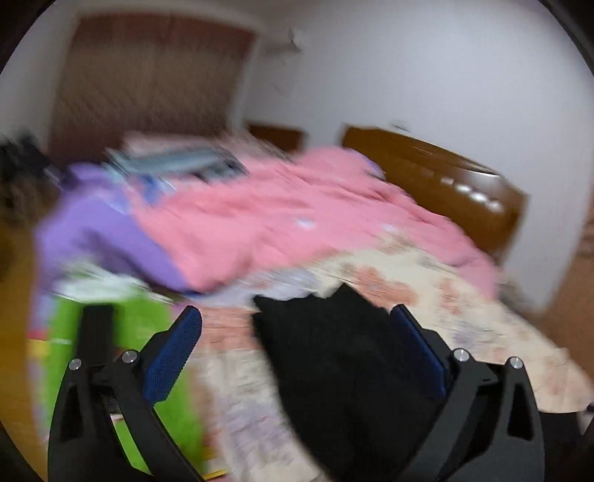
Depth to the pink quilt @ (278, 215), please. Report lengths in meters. 0.621
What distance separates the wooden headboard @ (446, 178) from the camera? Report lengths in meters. 1.385
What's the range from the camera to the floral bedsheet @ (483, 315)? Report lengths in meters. 0.335
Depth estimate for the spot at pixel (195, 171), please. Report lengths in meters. 0.605
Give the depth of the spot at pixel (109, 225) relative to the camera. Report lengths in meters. 0.299
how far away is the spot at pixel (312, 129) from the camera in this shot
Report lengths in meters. 2.437
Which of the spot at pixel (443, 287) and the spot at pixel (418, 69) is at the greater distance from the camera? spot at pixel (418, 69)
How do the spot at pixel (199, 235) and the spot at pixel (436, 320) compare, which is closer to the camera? spot at pixel (436, 320)
